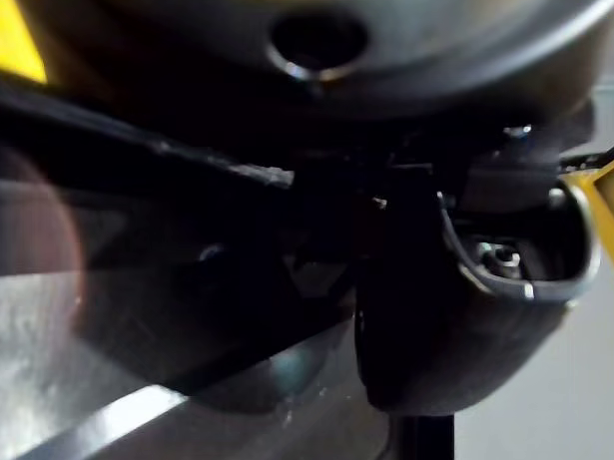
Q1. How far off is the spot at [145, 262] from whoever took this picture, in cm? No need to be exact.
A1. From the viewpoint of this photo, the spot at [145, 262] is 7 centimeters away.

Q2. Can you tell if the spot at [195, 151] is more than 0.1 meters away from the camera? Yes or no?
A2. No

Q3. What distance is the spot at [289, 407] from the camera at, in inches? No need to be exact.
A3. The estimated depth of the spot at [289, 407] from the camera is 4 inches.

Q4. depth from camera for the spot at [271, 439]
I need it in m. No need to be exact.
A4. The camera is separated from the spot at [271, 439] by 0.10 meters.

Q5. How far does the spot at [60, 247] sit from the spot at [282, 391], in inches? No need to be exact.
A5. Straight-line distance, the spot at [282, 391] to the spot at [60, 247]: 3 inches.

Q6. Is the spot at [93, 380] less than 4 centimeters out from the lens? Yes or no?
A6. No

